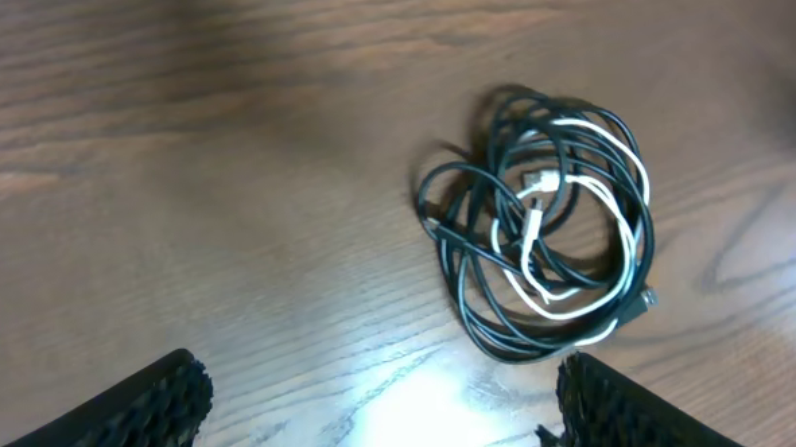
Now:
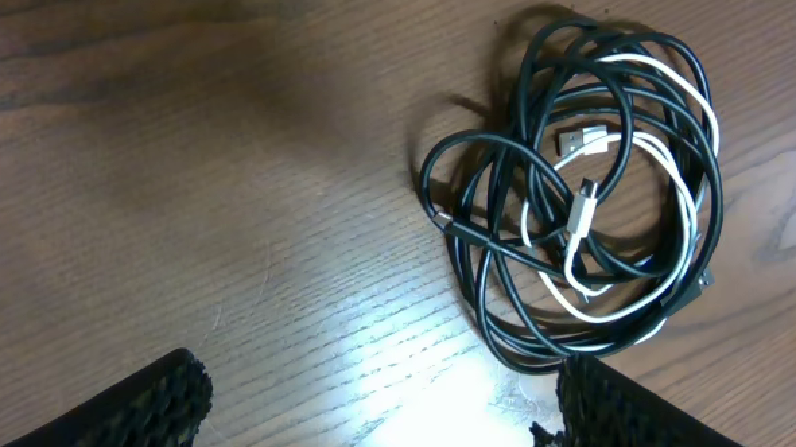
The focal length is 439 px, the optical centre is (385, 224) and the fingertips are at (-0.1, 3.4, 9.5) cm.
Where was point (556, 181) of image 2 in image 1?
[515, 201]
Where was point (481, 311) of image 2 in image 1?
[461, 304]
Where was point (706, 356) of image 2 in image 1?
[658, 368]
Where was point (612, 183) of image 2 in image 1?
[557, 205]
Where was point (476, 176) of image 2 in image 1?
[458, 200]
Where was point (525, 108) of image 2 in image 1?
[493, 149]
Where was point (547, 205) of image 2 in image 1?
[511, 221]
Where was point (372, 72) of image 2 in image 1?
[386, 123]
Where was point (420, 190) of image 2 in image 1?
[418, 206]
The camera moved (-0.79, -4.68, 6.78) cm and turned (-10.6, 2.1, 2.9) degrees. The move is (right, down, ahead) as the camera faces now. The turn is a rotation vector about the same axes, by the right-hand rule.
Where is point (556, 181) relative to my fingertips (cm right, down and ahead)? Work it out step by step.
Match in image 1: (515, 201)
Lens distortion: small
With the camera's turn undone = (515, 201) rotated by (10.6, -2.1, -2.9) degrees = (498, 112)
Shift in y = 112 - 181 = -69 px
Pixels from centre = 112 - 224 = -112 px
Depth = (focal length · move down - pixels from centre · move ahead) / shift = (439 · (-4.68) - (-112) · 6.78) / (-69) = (-2054.52 - (-759.36)) / (-69) = -1295.16 / (-69) = 18.8 cm
Right of the camera = (x - centre x) · depth / focal length = (556 - 385) · 18.8 / 439 = 7.3 cm
Down from the camera = (y - centre y) · depth / focal length = (181 - 224) · 18.8 / 439 = -1.8 cm
From the fingertips = (right, down, depth) - fingertips = (7.3, -1.8, 18.8) - (-0.1, 3.4, 9.5) = (7.4, -5.2, 9.3) cm
Between the fingers? no
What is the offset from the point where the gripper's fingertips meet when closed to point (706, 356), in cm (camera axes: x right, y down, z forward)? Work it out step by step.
Match in image 1: (658, 368)
Lens distortion: small
With the camera's turn undone = (658, 368) rotated by (10.6, -2.1, -2.9) degrees = (631, 268)
Shift in y = 268 - 356 = -88 px
Pixels from centre = 268 - 224 = 44 px
Depth = (focal length · move down - pixels from centre · move ahead) / shift = (439 · (-4.68) - 44 · 6.78) / (-88) = (-2054.52 - 298.32) / (-88) = -2352.84 / (-88) = 26.7 cm
Right of the camera ≈ 19.8 cm
Down from the camera ≈ 8.1 cm
From the fingertips = (right, down, depth) - fingertips = (19.8, 8.1, 26.7) - (-0.1, 3.4, 9.5) = (19.9, 4.7, 17.2) cm
Between the fingers? no
